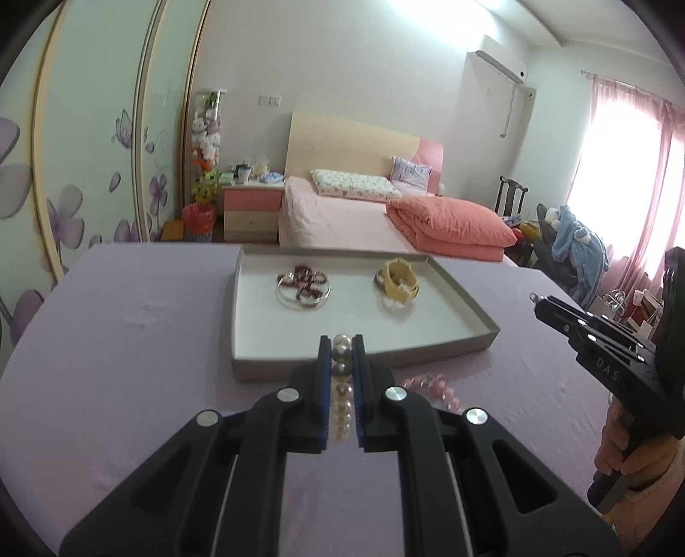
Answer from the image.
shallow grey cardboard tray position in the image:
(471, 306)
